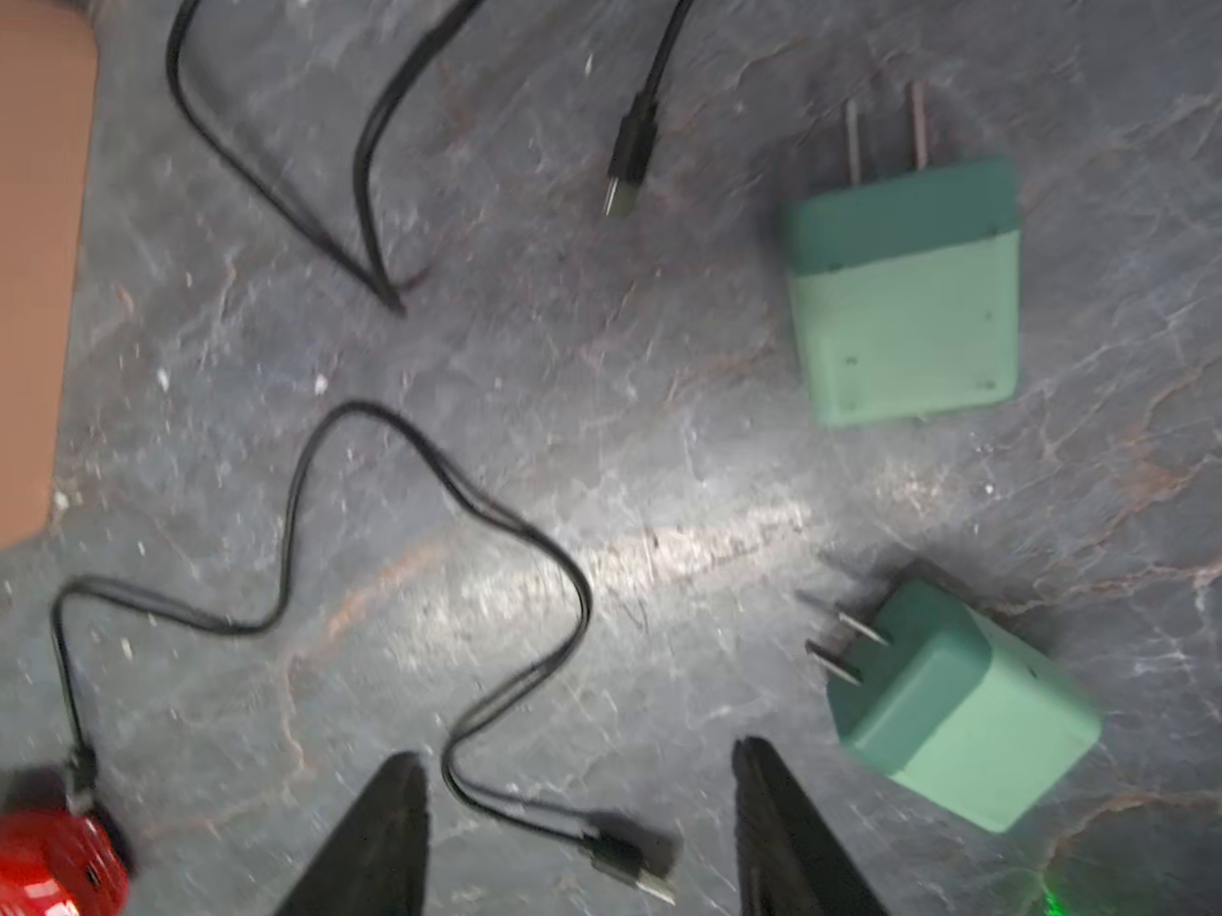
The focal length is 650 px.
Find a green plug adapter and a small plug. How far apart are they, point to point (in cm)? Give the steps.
Green plug adapter: at (898, 251), depth ≈ 12.8 cm
Small plug: at (613, 854), depth ≈ 20.8 cm
Difference in the image plane ≈ 16.6 cm
Depth difference = 20.8 − 12.8 = 8.0 cm
Distance = √(difference in the image plane² + depth difference²) = √(16.6² + 8.0²) = 18.4 cm
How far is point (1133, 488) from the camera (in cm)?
15.7
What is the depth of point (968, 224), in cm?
12.5
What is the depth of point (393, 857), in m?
0.070
